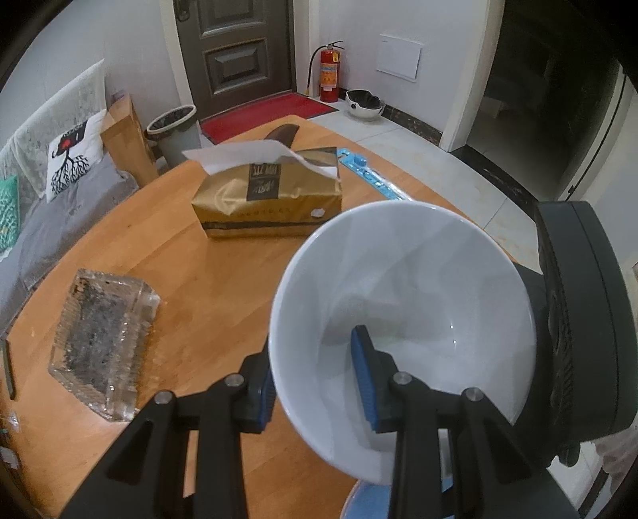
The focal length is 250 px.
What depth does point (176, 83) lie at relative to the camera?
0.93 m

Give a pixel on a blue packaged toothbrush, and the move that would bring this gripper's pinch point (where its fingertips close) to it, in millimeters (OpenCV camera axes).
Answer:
(371, 176), offset (77, -172, 203)

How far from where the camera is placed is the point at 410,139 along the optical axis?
126.3 centimetres

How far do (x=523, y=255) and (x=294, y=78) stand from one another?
2.04 metres

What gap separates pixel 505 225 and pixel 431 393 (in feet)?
4.10

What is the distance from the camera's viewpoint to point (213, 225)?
248mm

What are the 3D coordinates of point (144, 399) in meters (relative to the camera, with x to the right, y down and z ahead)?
(-0.177, 0.131, 0.176)

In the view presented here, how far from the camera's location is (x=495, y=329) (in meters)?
0.10

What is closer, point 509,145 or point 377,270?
point 377,270

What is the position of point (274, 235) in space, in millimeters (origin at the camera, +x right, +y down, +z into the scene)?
(-50, -39, 270)

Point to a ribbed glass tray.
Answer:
[104,343]

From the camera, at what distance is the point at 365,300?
5.24 inches

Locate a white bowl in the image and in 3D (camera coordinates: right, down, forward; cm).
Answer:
(419, 288), at (5.8, 1.0, 13.3)

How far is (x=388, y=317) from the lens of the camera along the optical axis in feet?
0.45

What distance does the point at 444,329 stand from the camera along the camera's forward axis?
5.17 inches

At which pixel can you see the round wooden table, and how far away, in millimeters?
(199, 280), 247 millimeters

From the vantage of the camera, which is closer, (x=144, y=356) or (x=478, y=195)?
(x=144, y=356)

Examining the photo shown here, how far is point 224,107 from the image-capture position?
143.7 cm

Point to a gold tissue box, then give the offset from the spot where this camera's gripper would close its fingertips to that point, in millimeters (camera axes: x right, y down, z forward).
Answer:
(271, 200), offset (-44, -101, 93)

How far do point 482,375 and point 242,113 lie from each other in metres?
1.92

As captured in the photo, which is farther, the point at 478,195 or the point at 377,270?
the point at 478,195

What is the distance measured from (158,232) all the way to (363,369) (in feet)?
1.06
